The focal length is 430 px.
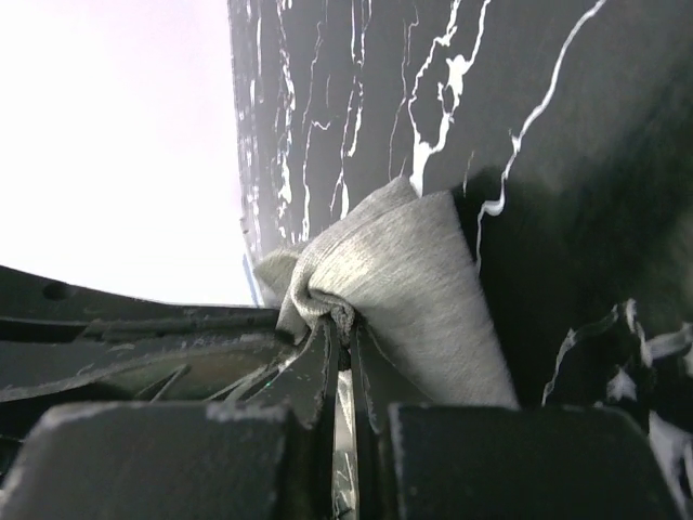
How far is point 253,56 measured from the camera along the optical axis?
0.362m

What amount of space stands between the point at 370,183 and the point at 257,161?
300mm

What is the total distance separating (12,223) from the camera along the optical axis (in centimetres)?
60.9

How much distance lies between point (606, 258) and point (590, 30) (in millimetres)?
41

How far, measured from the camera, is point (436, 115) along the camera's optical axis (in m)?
0.124

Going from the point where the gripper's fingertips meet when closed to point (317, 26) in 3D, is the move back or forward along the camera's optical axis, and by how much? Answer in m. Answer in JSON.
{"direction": "forward", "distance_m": 0.054}

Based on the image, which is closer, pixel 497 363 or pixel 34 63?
pixel 497 363

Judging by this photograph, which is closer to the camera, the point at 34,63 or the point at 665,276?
the point at 665,276

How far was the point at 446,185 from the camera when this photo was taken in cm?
12.7

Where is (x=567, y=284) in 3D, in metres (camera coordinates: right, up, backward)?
(0.046, -0.004, -0.090)

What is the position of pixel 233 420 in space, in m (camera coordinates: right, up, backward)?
(-0.011, -0.015, -0.039)

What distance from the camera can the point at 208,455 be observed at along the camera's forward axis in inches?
1.36

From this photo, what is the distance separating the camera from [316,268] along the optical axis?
0.124 m

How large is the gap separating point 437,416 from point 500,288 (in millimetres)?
79

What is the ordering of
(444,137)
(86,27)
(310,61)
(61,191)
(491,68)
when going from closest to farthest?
(491,68)
(444,137)
(310,61)
(86,27)
(61,191)

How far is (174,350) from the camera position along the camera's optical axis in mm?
132

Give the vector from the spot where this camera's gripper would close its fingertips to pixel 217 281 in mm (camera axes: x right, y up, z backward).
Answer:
(-276, -15, -731)

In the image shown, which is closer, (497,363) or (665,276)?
(665,276)

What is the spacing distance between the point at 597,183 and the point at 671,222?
0.015 metres

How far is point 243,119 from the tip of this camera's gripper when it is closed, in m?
0.404

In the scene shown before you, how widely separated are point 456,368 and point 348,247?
0.140 ft

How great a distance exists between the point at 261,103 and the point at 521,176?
0.316 metres

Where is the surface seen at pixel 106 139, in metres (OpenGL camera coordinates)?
(-0.324, 0.166, -0.557)

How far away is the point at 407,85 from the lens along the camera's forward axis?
5.34 inches

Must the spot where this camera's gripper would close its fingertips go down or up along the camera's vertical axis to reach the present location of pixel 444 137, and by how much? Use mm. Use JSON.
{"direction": "up", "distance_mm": 56}

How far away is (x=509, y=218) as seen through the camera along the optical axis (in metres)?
0.104

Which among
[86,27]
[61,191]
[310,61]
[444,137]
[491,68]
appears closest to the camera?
[491,68]
